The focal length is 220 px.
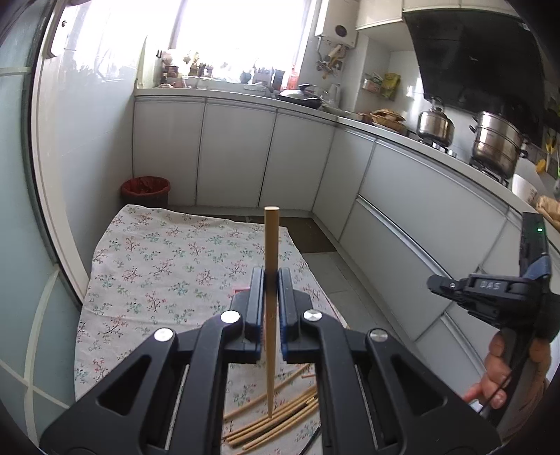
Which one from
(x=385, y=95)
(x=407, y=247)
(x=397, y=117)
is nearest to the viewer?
(x=407, y=247)

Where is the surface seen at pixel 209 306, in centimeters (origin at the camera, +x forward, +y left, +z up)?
(45.0, 13.9, -19.4)

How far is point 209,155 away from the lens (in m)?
1.124

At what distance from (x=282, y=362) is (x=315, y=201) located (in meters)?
1.246

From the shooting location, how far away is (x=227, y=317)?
0.069 meters

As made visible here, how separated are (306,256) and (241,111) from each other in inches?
34.63

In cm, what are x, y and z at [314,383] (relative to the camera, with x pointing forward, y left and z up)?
(32.5, -8.4, -31.4)

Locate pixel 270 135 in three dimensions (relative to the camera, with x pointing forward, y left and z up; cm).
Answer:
(116.7, 0.0, 48.6)

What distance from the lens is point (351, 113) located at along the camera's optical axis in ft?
4.299

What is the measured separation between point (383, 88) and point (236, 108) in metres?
1.179

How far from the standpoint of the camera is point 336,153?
1250mm

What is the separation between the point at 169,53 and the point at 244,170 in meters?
1.100

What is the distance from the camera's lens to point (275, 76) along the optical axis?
1.426 metres

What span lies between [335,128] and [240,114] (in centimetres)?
60.1

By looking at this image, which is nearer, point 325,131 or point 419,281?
point 419,281

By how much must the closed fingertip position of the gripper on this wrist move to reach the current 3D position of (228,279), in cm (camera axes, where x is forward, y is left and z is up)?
(40.3, 10.8, -11.6)

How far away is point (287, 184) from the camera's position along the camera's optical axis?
4.496ft

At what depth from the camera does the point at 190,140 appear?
3.439 ft

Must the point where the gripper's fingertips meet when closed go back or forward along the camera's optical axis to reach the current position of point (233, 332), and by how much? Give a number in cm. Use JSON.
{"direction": "back", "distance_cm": 6.5}

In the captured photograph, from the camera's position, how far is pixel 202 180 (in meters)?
1.189

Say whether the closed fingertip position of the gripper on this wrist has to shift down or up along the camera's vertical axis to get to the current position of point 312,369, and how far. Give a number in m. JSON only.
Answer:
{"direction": "down", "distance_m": 0.264}

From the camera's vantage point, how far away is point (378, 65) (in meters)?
1.251

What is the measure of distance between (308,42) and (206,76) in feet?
2.879

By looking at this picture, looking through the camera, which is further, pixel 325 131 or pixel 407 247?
pixel 325 131

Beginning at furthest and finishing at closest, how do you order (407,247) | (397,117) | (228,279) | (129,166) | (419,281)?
1. (397,117)
2. (129,166)
3. (407,247)
4. (419,281)
5. (228,279)

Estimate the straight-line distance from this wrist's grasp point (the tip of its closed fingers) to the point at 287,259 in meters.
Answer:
0.527
